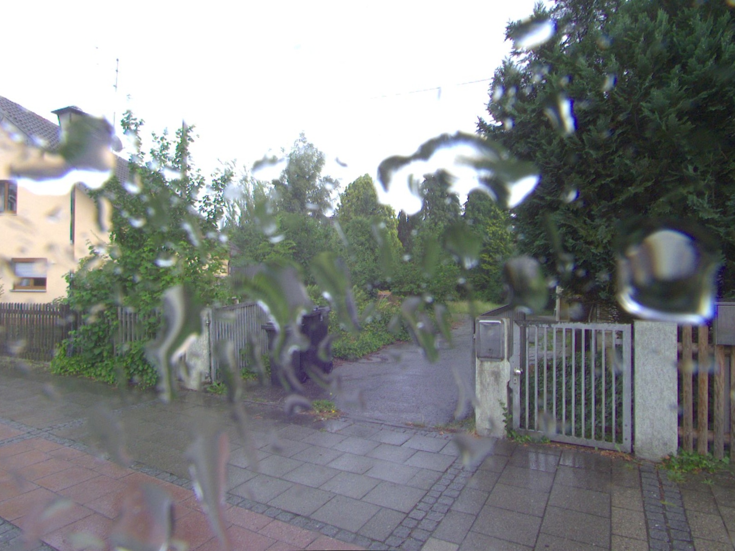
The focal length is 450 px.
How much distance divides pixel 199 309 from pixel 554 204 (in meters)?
4.51

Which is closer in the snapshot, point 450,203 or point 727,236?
point 727,236

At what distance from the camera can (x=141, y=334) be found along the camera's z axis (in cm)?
686

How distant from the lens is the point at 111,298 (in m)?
6.77

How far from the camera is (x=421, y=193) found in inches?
1620

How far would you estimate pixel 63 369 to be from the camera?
7.01m

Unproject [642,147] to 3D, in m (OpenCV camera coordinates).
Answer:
(2.18, -0.97, 3.73)

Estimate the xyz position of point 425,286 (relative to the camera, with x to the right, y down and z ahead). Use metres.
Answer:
(2.31, 0.43, 18.41)

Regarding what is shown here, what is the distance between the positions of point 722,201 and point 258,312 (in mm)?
5923

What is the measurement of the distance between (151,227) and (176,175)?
88 cm

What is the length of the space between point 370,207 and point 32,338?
24.9 m

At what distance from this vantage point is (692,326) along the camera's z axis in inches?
173

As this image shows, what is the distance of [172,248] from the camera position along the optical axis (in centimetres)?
781

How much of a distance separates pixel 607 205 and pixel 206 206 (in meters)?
6.57

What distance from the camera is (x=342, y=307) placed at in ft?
40.5

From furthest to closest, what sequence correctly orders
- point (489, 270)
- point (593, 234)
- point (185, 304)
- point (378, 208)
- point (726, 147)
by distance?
1. point (489, 270)
2. point (378, 208)
3. point (185, 304)
4. point (593, 234)
5. point (726, 147)

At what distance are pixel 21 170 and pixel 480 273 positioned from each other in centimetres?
3259

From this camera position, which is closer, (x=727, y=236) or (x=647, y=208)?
(x=727, y=236)

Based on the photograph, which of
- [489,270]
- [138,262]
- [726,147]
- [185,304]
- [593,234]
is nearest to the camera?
[726,147]

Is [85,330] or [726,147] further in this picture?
[85,330]

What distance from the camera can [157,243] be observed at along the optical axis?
271 inches

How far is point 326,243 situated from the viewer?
667 inches

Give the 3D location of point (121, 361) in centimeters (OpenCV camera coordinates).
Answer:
(-368, 124, 652)
